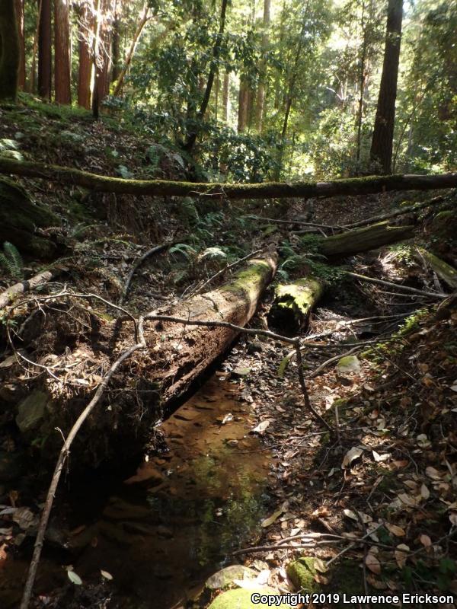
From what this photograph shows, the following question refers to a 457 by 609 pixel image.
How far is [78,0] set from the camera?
9070 millimetres

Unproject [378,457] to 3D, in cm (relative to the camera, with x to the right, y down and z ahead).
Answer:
(123, 126, 313)

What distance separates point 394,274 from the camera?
7.20 metres

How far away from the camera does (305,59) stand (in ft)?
50.3

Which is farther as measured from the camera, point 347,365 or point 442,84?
point 442,84

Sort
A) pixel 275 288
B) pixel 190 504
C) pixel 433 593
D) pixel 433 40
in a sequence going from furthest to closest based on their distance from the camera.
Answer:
1. pixel 433 40
2. pixel 275 288
3. pixel 190 504
4. pixel 433 593

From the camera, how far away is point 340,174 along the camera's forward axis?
48.1 ft

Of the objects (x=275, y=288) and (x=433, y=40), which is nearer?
(x=275, y=288)

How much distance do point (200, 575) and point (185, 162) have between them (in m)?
9.39

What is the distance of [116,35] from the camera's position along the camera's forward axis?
16219 mm

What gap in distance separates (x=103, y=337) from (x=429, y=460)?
2.95m

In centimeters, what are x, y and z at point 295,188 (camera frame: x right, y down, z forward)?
(89, -155, 510)

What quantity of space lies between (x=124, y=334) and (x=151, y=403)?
0.78 metres

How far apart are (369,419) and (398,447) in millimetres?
479

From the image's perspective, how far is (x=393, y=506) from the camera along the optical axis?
2.65 m

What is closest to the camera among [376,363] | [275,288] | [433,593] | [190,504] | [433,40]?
[433,593]

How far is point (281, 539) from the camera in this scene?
9.15ft

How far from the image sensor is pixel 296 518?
9.65 ft

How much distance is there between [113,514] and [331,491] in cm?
176

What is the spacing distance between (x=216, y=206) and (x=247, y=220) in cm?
91

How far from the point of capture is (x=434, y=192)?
9367mm

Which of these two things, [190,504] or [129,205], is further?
[129,205]

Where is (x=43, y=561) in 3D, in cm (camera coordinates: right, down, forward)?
(-129, 178, 264)
